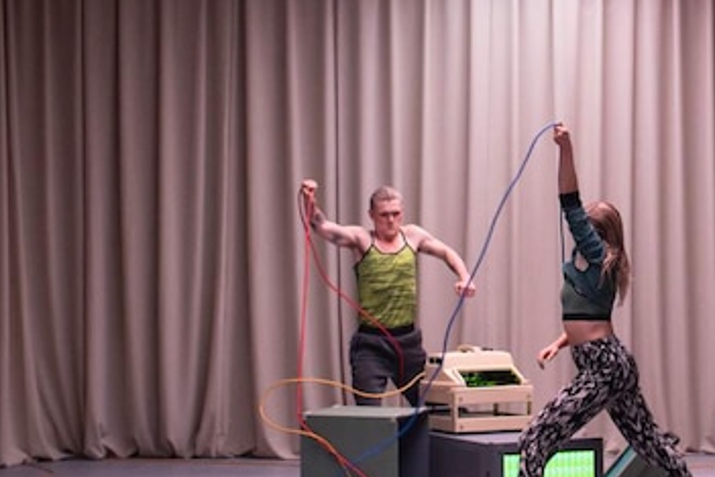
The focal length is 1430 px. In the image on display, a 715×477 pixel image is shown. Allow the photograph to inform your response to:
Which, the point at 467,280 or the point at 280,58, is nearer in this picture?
the point at 467,280

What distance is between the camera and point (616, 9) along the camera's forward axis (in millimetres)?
7846

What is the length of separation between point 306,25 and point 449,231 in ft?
4.58

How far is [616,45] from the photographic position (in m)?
7.83

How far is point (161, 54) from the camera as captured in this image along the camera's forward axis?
8.08 m

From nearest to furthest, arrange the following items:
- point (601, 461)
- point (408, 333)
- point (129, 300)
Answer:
point (601, 461) → point (408, 333) → point (129, 300)

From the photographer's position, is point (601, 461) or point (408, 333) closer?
point (601, 461)

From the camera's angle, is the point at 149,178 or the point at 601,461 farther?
the point at 149,178

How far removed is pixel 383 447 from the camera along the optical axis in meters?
5.80

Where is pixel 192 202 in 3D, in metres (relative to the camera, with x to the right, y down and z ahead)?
(-0.91, -0.20, 8.08)

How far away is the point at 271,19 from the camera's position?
8.06 meters

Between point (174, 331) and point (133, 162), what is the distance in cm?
96

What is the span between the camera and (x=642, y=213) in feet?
25.4

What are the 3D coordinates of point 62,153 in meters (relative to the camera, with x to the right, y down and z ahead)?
(-1.63, -0.47, 8.18)

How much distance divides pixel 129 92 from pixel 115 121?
0.59ft

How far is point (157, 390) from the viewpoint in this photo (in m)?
8.11

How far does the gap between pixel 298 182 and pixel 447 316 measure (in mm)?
1112

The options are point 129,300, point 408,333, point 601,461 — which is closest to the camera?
point 601,461

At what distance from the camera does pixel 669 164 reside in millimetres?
7737

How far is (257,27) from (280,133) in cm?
60

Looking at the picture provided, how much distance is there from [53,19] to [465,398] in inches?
145

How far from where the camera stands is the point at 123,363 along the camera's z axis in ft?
26.7

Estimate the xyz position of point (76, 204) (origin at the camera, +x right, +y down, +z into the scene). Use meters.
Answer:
(-1.55, -0.19, 8.18)
